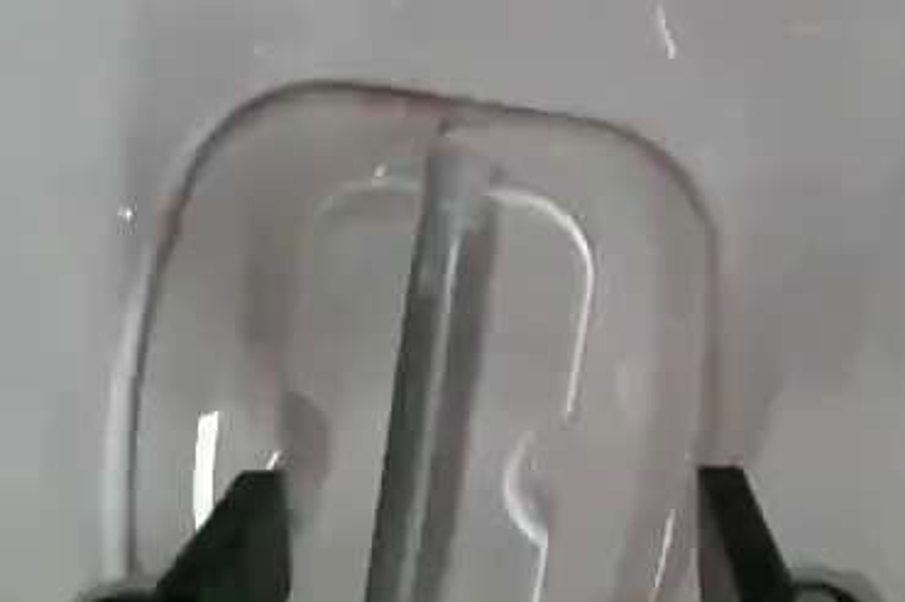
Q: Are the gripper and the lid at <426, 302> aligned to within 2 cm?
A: nope
